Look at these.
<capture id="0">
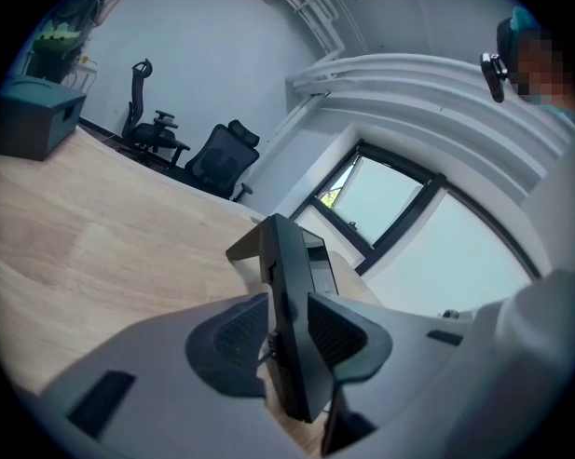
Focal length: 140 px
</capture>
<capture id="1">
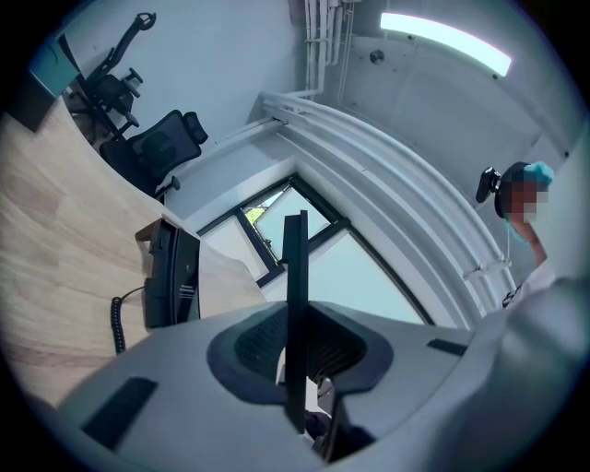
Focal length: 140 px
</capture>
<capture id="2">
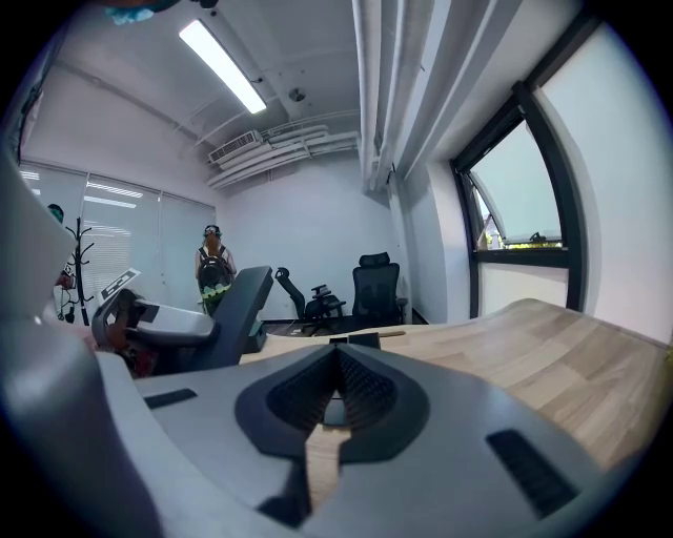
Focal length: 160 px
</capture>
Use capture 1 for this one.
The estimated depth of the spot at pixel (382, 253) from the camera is 1.17 m.
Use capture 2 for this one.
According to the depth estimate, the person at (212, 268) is 1.22 m from the camera.
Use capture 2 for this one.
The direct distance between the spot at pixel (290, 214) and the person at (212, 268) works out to 1.51 m.
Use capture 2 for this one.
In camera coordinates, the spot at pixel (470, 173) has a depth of 0.98 m.
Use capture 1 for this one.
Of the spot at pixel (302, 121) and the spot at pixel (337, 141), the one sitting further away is the spot at pixel (302, 121).
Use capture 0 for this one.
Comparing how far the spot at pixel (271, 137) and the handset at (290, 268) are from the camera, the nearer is the handset at (290, 268).
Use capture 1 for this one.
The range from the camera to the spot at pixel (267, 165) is 1.41 m.
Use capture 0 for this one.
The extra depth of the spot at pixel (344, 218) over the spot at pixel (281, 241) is 1.35 m.
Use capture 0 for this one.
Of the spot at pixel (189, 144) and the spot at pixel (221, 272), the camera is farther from the spot at pixel (189, 144).
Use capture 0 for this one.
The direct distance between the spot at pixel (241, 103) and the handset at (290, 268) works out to 2.09 m.
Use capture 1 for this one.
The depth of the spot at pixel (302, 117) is 1.23 m.
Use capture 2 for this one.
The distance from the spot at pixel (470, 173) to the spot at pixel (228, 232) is 3.53 m.
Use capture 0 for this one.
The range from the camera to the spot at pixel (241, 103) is 1.34 m.
